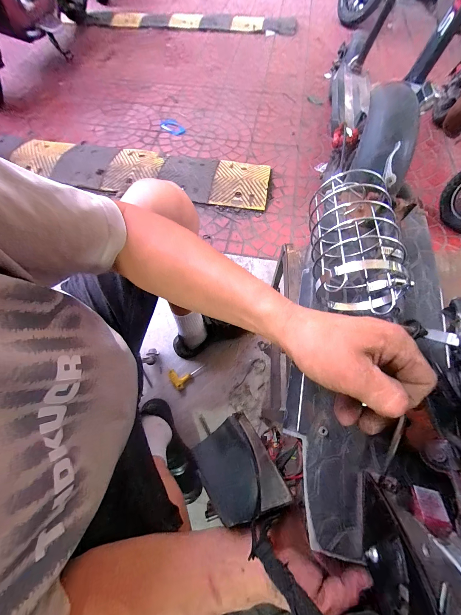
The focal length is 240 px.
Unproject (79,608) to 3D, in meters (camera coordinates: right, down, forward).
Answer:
(-0.159, 0.316, 0.251)

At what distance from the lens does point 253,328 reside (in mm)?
249

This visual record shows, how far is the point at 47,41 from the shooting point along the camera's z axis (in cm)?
150.7

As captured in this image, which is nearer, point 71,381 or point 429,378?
point 429,378

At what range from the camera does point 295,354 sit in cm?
20.9

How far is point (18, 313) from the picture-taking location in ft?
0.723

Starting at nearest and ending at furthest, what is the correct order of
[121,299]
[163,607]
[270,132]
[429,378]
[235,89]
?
[429,378]
[163,607]
[121,299]
[270,132]
[235,89]

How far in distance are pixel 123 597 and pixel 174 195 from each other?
0.542 metres

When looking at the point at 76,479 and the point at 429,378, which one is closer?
the point at 429,378

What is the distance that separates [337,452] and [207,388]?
1.668ft

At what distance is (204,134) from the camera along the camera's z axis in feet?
4.212

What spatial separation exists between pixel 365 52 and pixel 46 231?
5.580 ft

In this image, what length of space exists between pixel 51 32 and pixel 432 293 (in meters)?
2.546

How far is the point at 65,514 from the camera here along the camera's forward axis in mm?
263

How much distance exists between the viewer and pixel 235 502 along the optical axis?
302 mm

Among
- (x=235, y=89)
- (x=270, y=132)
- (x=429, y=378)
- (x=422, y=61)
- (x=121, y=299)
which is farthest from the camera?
(x=235, y=89)

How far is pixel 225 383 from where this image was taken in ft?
2.508

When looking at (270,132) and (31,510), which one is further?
(270,132)

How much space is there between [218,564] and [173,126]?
1.648 m

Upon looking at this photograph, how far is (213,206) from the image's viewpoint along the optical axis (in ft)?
3.375

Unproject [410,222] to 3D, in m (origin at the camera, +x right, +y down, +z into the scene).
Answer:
(0.319, -0.151, 0.423)

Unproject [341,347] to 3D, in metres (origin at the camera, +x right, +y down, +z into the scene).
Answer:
(0.088, 0.032, 0.189)

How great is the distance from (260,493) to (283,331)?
0.728 ft
